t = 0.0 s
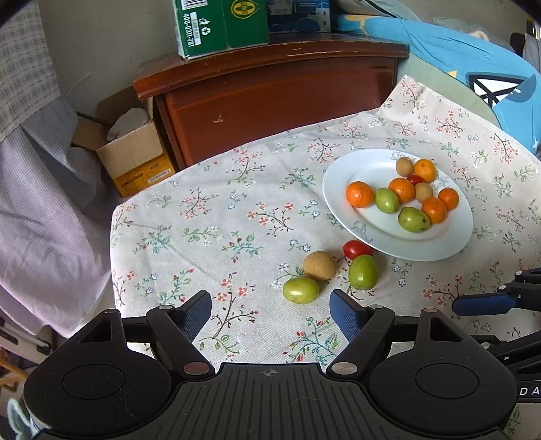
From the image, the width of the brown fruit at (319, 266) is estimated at three centimetres.
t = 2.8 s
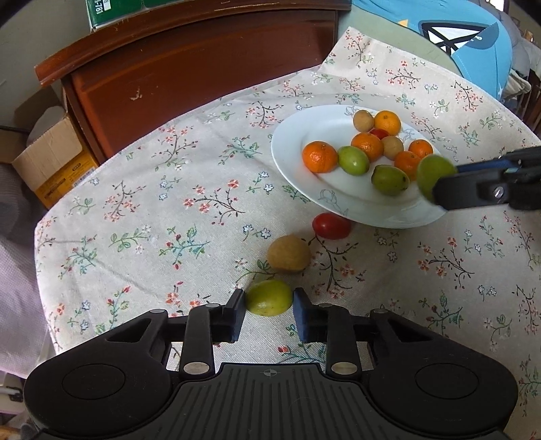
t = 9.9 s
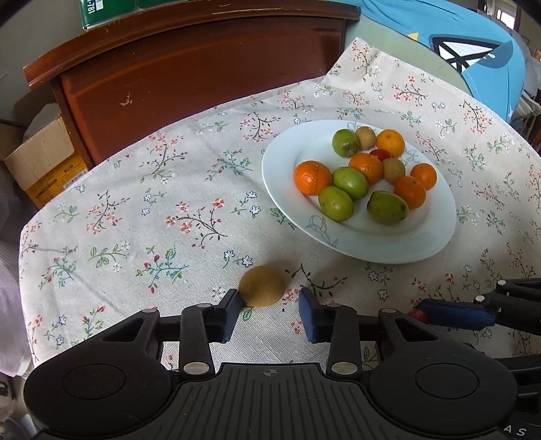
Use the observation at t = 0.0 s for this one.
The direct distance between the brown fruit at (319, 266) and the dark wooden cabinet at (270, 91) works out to twenty-seven centimetres.
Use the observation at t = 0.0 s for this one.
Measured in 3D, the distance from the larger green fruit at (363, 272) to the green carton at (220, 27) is thirty-two centimetres.
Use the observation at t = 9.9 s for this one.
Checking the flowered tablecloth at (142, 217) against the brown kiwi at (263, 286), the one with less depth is the brown kiwi.
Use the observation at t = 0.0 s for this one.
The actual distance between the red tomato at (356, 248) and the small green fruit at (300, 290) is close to seven centimetres.
